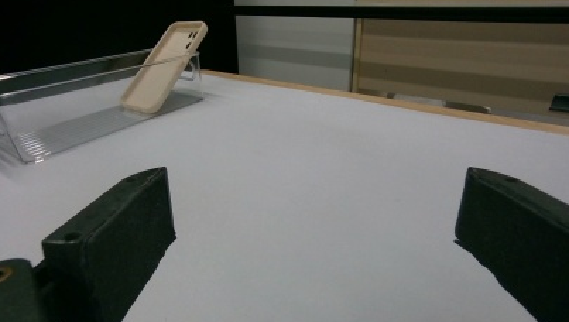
Prompt: How far off is the point at (516, 153) from whoever took this picture?
[A] 18.1 in
[B] 12.3 in
Response: [B] 12.3 in

Prompt: In three-dimensional space, how far apart are the point at (559, 283) and the point at (191, 259)?
[A] 14.0 in
[B] 7.3 in
Response: [B] 7.3 in

Prompt: camera to the point at (188, 170) distance pls
[A] 11.9 in
[B] 7.4 in
Response: [A] 11.9 in

Prompt: How far from the camera would you say the point at (388, 156) is?
[A] 21.3 in
[B] 12.5 in
Response: [B] 12.5 in

Prompt: Next: the point at (84, 307) or the point at (534, 64), which is closer to the camera?
[A] the point at (84, 307)
[B] the point at (534, 64)
Response: [A] the point at (84, 307)

Prompt: Distance, the point at (84, 307) to the point at (188, 170)?
[A] 9.9 in
[B] 19.6 in
[C] 2.5 in
[D] 5.0 in
Response: [A] 9.9 in

Prompt: distance the point at (516, 153) and the point at (534, 64)
[A] 126.0 in
[B] 44.3 in
[C] 212.5 in
[D] 74.8 in
Response: [B] 44.3 in

Prompt: Find the distance between the point at (191, 259) and the camera.
[A] 8.0 in
[B] 4.3 in
Response: [A] 8.0 in

